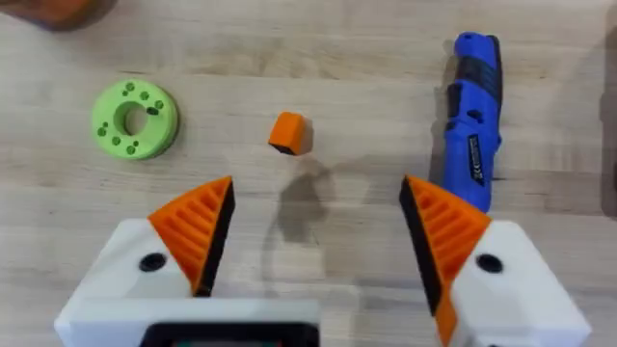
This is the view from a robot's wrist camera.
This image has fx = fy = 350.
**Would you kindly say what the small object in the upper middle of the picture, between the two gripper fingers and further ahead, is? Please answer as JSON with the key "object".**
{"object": "small orange block"}

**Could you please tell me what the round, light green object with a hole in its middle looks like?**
A thick plastic ring

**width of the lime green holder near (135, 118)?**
roughly 9.4 centimetres

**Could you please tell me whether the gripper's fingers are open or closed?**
Open

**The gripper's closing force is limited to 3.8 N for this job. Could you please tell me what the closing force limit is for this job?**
3.8 N

